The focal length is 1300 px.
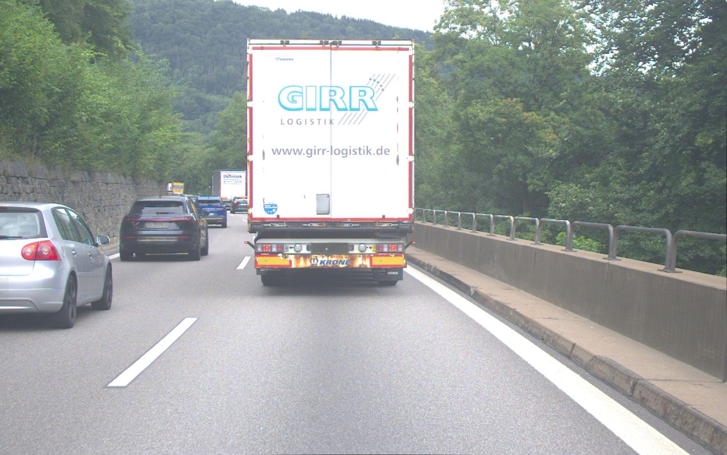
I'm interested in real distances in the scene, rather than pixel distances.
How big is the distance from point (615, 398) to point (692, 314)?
144 centimetres

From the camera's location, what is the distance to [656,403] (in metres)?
9.37

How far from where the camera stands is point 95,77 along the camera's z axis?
116ft

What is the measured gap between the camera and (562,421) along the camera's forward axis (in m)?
9.02

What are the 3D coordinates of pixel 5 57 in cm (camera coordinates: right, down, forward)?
(-722, -332, 2631)

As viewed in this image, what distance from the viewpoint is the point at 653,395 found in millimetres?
9656

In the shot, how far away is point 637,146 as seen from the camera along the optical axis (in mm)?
36425

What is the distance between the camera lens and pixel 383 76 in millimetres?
19141

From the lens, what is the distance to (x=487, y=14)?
190ft

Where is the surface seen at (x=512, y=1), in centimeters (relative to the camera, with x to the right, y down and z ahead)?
(685, -995, 5873)

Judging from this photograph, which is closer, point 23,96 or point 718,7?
point 23,96

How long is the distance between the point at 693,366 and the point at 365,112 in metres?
9.18

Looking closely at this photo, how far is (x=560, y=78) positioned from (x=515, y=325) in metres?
41.0

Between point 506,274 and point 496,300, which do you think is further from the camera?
point 506,274

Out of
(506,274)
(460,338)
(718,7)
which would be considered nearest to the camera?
(460,338)

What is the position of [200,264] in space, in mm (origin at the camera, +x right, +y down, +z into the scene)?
(-3705, 949, 29872)

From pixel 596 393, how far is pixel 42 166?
904 inches

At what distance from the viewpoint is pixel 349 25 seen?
19114mm

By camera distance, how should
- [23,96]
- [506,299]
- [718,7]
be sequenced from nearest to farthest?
[506,299]
[23,96]
[718,7]

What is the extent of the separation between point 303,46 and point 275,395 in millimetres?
9862

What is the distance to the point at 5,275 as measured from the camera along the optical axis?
1346cm

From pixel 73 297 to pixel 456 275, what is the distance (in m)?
11.1

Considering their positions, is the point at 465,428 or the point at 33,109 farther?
the point at 33,109
